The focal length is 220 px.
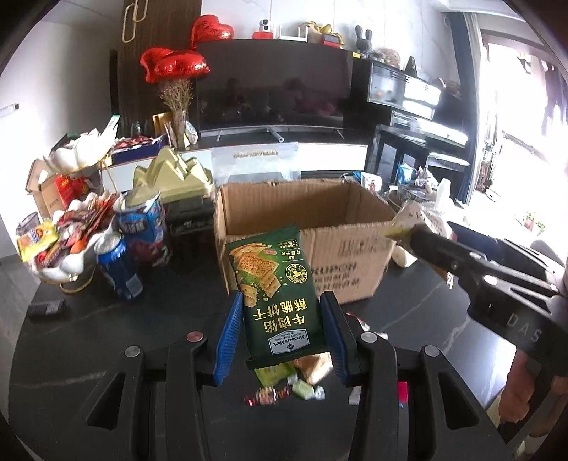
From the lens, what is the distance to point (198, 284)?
353 millimetres

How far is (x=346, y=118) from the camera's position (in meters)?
1.537

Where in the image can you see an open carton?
(305, 227)

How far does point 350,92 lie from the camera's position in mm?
1387

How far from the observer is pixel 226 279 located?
0.244 metres

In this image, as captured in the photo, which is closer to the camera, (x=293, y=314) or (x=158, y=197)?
(x=293, y=314)

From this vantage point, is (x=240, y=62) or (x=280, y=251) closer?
(x=280, y=251)

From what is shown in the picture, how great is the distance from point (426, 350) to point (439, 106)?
2.435 metres

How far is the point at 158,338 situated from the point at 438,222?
36.2 centimetres

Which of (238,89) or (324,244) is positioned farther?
(238,89)

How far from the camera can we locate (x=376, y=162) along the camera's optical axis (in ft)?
6.592

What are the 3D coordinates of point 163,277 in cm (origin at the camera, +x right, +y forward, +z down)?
(-21.8, 35.8, 6.8)

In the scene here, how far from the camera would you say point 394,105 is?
1.386 m

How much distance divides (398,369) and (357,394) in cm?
21.4

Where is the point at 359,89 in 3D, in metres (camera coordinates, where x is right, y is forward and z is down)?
(0.617, 1.346, -1.206)

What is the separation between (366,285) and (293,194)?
187mm

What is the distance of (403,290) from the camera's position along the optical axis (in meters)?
0.352

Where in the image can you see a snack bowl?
(67, 262)

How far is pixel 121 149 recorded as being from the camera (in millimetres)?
1041
